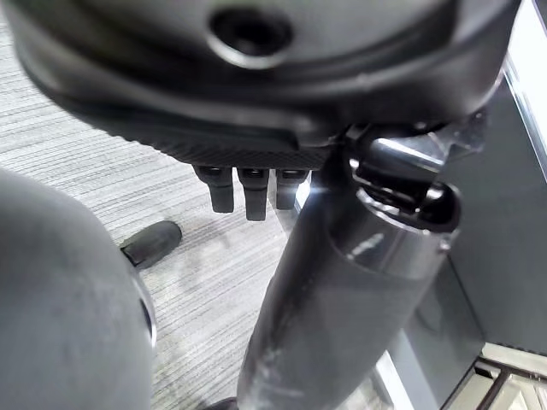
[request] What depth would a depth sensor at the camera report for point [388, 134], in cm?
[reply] Approximately 5.9 centimetres.
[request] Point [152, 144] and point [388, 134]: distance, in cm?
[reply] Approximately 5.8 centimetres.
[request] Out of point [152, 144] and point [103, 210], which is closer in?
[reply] Point [152, 144].
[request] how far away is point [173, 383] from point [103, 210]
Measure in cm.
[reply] Approximately 38.0 centimetres.
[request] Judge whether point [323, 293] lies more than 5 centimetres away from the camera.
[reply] Yes.
